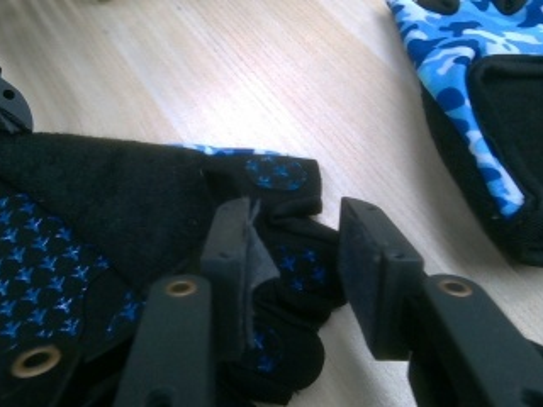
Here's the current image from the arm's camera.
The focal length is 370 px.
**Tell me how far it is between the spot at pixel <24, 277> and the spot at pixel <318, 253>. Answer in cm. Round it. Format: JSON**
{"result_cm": 8}

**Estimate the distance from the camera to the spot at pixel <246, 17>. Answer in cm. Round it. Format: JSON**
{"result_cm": 15}

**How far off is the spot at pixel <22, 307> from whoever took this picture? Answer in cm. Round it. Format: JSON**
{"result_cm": 10}

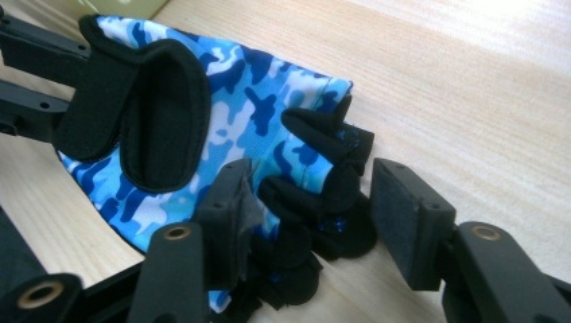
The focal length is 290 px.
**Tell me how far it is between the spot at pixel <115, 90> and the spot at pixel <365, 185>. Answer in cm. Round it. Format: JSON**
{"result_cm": 10}

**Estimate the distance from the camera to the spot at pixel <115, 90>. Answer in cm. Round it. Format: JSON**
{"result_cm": 11}

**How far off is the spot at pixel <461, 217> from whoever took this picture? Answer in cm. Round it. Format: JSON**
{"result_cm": 10}

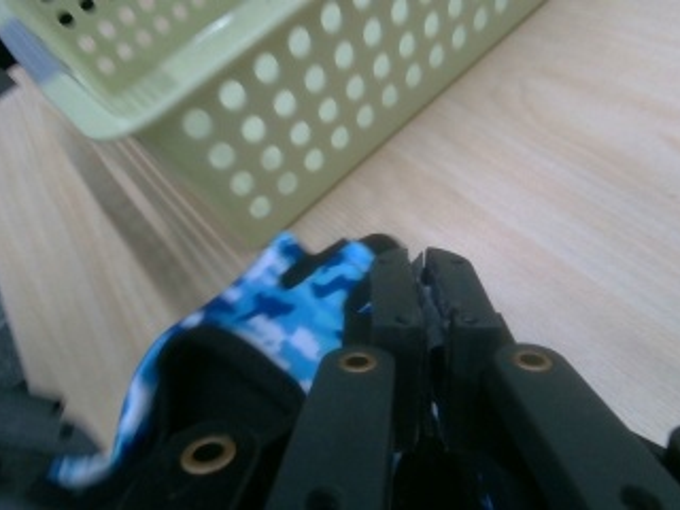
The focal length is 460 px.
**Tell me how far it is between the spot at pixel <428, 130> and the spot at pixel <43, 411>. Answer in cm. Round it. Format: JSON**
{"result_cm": 18}

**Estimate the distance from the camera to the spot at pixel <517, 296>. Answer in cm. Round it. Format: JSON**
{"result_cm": 16}

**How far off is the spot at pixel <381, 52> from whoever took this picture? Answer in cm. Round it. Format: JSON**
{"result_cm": 18}

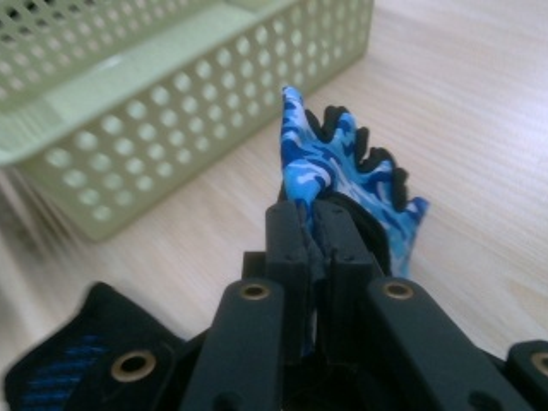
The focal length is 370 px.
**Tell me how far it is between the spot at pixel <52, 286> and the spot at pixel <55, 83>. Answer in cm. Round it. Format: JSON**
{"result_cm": 21}

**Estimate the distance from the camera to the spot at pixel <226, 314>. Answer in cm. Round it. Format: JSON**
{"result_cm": 6}

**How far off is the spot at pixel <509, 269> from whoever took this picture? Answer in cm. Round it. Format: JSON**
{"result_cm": 19}

